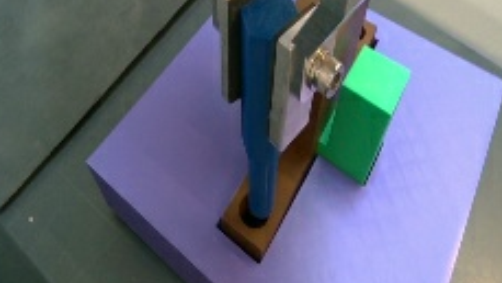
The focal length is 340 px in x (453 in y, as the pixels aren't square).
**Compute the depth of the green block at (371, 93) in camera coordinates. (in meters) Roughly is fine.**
0.19 meters

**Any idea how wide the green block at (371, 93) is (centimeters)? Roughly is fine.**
3 centimeters

